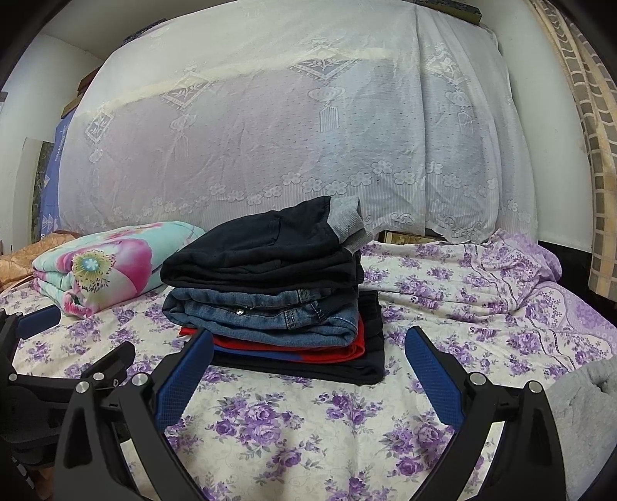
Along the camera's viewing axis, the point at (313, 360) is 241 mm out.
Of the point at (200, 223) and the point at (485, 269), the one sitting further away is the point at (200, 223).
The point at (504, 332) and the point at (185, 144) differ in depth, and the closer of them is the point at (504, 332).
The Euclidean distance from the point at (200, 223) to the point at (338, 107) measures 500 mm.
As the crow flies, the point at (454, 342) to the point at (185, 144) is 808 mm.
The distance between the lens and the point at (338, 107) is 516 mm.
